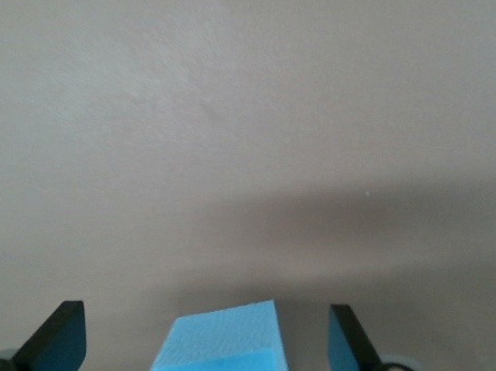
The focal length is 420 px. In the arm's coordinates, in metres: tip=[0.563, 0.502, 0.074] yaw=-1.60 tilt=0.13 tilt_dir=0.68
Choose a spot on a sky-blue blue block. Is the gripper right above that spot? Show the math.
Sky-blue blue block: at (219, 366)
Where the gripper would land: (230, 261)
Error right in the image ≈ 0.001 m
Error up in the image ≈ -0.031 m
Image right, in the arm's axes = (cos(yaw), sin(yaw)) = (cos(-1.60), sin(-1.60)) = (-0.029, -1.000)
Image up, in the arm's axes = (-sin(yaw), cos(yaw)) = (1.000, -0.029)
Move = error right × image right + error up × image up = 0.001 × (-0.029, -1.000) + (-0.031) × (1.000, -0.029) = (-0.031, 0.000) m
Target = tip + move = (0.563, 0.502) + (-0.031, 0.000) = (0.532, 0.502) m
Distance to move = √((-0.031)² + 0.000²) = 0.031 m
Lined up (within 0.02 m)? 0.031 ≥ 0.02, so no
